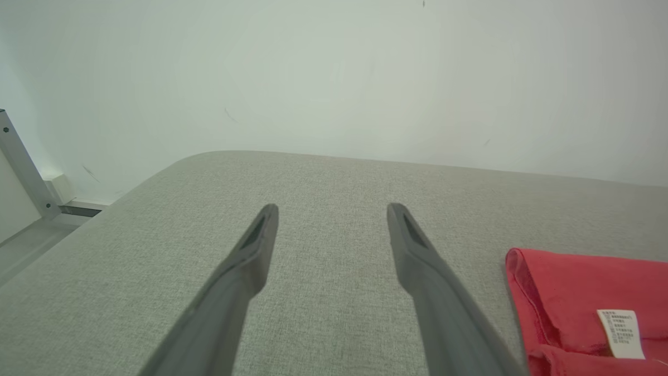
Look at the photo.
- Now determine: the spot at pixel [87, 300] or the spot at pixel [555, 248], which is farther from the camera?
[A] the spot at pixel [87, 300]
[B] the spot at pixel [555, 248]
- [B]
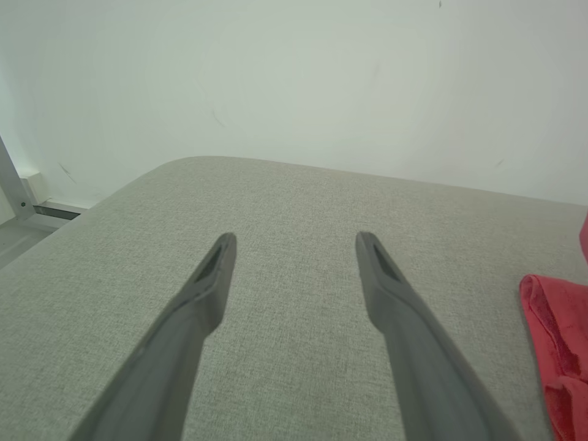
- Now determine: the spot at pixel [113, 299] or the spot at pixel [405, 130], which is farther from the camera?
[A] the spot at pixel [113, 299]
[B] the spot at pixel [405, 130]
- [B]
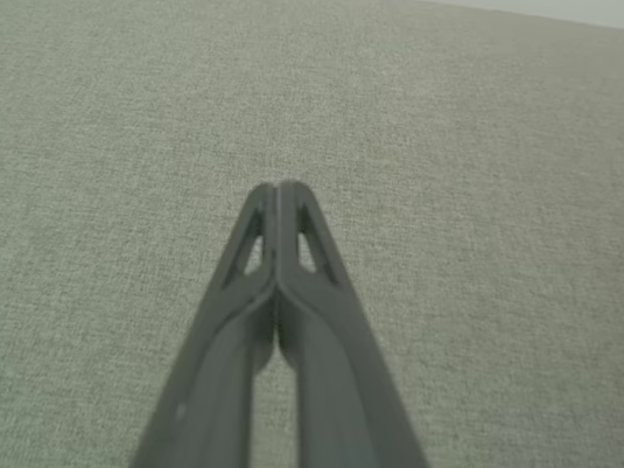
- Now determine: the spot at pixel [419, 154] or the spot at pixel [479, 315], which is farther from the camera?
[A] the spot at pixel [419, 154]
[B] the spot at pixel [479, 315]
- [A]
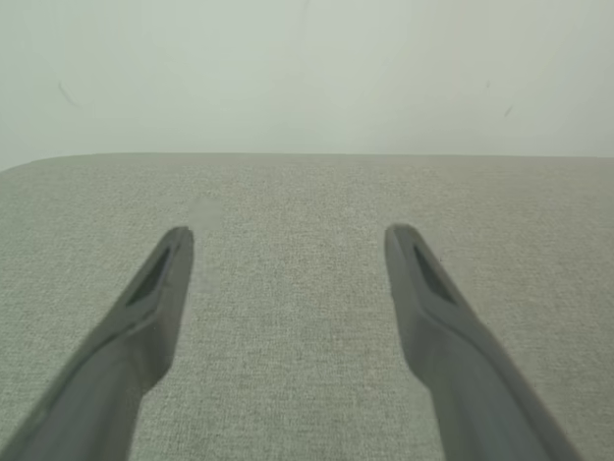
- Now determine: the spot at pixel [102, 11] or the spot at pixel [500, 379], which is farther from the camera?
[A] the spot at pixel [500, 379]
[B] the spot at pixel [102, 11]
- [B]
